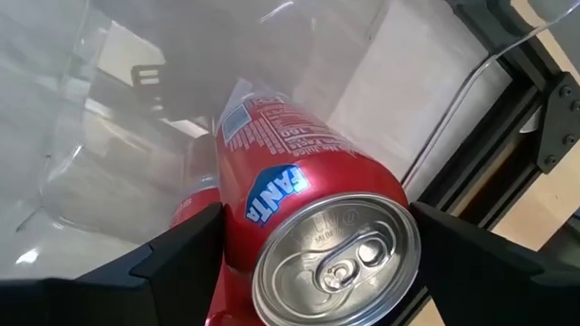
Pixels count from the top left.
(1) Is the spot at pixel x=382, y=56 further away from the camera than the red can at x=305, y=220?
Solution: yes
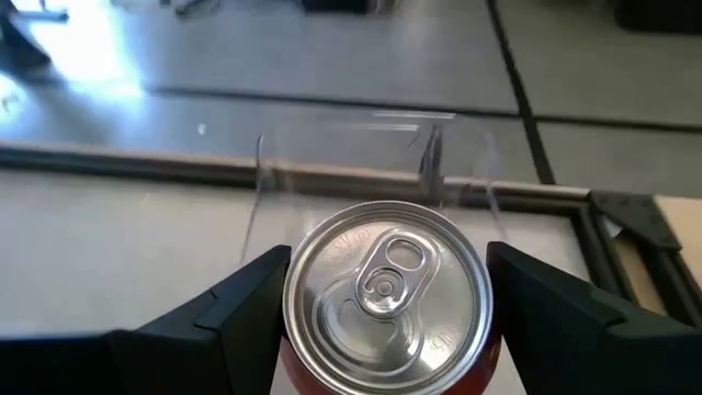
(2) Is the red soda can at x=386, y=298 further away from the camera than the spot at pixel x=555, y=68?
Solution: no
